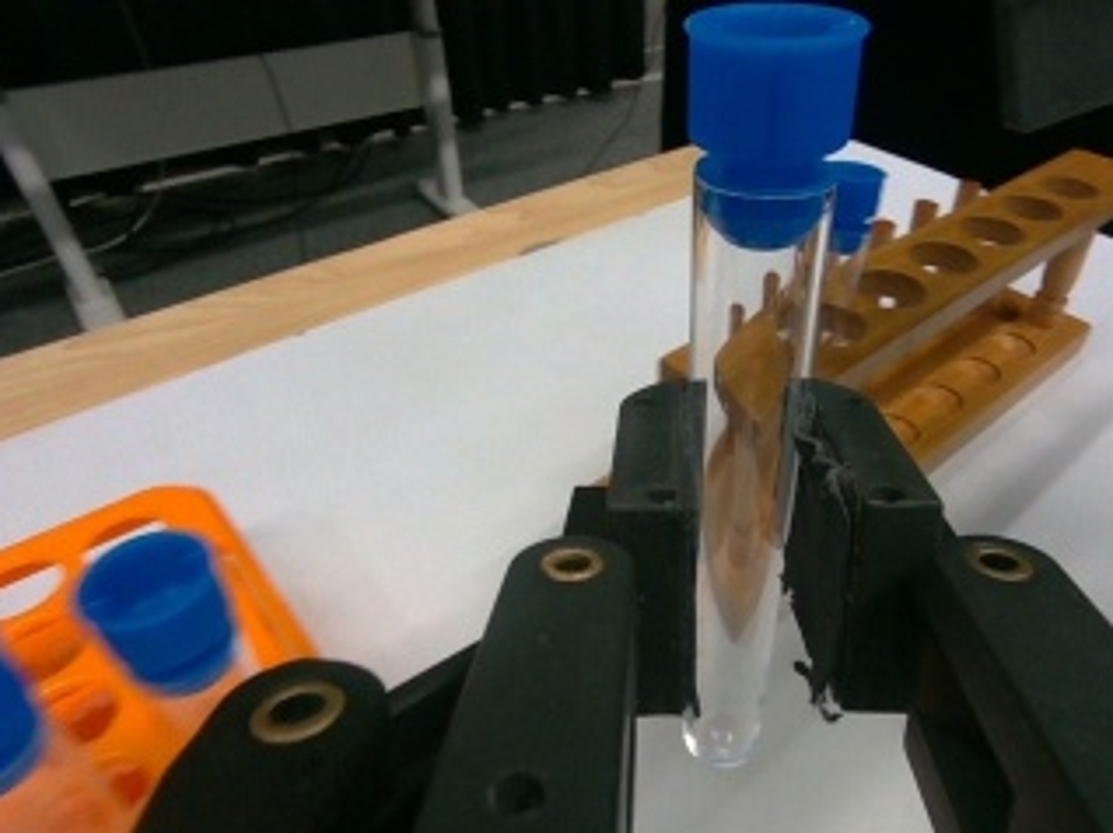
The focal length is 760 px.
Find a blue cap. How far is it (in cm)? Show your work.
Position in the image: (152, 600)
Edge pixels: (130, 539), (181, 692)
Span in pixels = √((181 − 130)² + (692 − 539)²) = 161 px
True span ≈ 2.2 cm
Depth = focal length × true span ÷ span in pixels = 760 × 2.2 ÷ 161 = 10.4 cm
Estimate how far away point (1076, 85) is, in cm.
13.1
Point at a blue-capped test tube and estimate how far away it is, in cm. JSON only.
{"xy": [775, 50], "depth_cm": 5.3}
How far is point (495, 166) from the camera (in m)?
2.043
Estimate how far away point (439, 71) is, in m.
1.586
